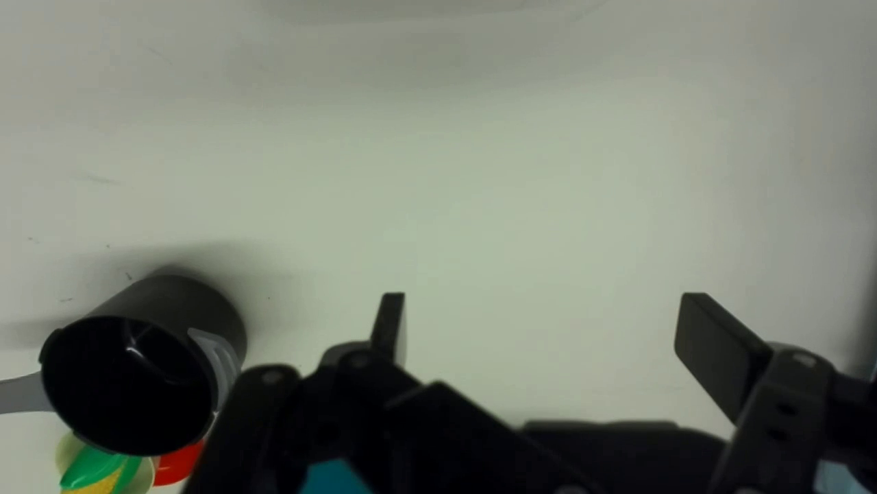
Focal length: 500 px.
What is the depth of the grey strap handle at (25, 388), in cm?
36.1
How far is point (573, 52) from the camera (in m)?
0.36
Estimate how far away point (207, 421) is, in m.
0.35
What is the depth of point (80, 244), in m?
0.40
